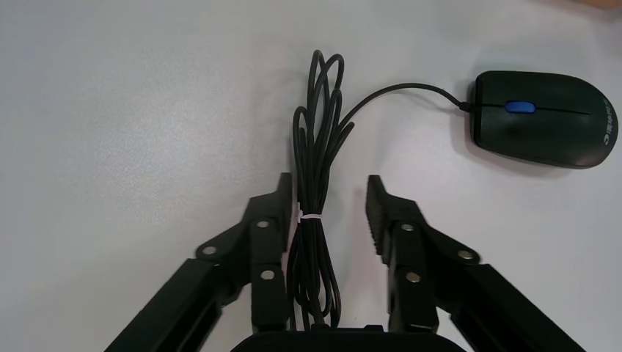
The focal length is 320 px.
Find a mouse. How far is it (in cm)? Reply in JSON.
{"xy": [543, 116], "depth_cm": 20.6}
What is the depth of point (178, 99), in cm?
18.8
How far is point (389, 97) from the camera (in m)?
0.217
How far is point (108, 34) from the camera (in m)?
0.183
